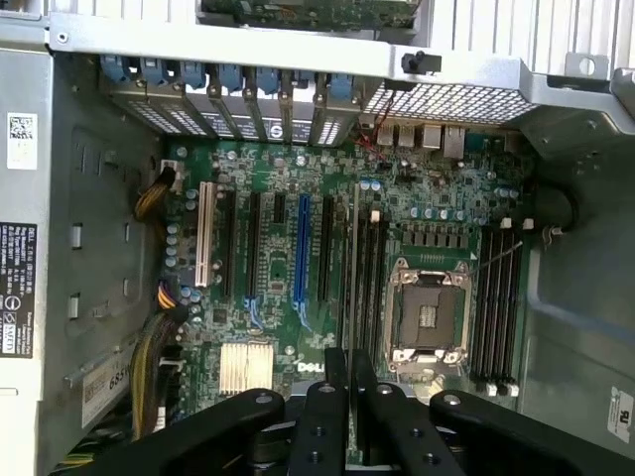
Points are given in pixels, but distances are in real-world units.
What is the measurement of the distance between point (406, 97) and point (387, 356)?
21.5 cm

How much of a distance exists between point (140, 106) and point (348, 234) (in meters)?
0.18

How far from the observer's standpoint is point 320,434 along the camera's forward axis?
87 mm

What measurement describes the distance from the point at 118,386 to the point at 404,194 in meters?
0.27

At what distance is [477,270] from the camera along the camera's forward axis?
0.35 meters

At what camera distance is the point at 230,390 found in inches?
13.16

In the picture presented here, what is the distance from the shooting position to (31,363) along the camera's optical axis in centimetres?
18.5

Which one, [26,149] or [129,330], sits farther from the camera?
[129,330]

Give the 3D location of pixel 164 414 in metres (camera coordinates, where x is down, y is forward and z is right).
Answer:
(0.128, 0.288, -0.114)

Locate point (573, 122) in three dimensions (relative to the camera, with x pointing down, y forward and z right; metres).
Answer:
(-0.075, 0.242, 0.161)

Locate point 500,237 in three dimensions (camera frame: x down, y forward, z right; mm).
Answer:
(-4, 345, 163)

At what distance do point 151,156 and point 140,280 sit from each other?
9.9 cm

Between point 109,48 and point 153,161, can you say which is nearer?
point 109,48

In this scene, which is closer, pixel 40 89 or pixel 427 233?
pixel 40 89

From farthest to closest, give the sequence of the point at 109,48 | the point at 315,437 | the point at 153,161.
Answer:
the point at 153,161 → the point at 109,48 → the point at 315,437

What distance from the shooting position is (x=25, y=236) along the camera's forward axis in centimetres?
18.1

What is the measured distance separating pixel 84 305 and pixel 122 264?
0.05 m

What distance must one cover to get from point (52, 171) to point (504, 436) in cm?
20.8

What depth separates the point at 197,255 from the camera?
318 millimetres

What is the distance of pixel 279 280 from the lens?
1.111 feet

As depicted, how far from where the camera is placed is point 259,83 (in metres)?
0.21

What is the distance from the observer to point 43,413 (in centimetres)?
19.0

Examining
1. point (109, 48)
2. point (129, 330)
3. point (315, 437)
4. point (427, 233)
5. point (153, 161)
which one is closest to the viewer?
point (315, 437)
